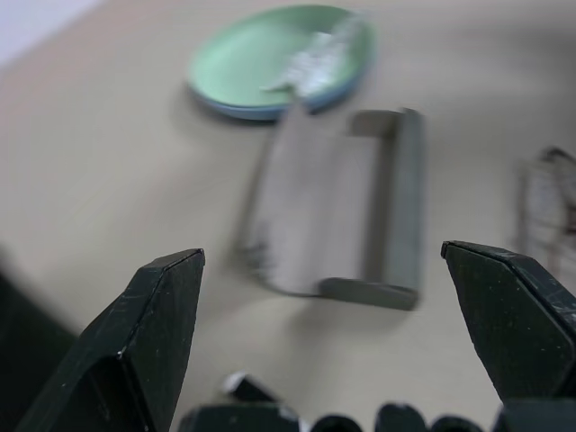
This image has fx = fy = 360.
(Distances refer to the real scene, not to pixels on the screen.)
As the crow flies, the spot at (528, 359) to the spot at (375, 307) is 140 millimetres.
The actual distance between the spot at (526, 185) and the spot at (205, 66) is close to 328 millimetres.
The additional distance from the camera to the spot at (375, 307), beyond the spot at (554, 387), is 144 millimetres.
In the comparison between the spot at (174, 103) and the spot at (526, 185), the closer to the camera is the spot at (526, 185).
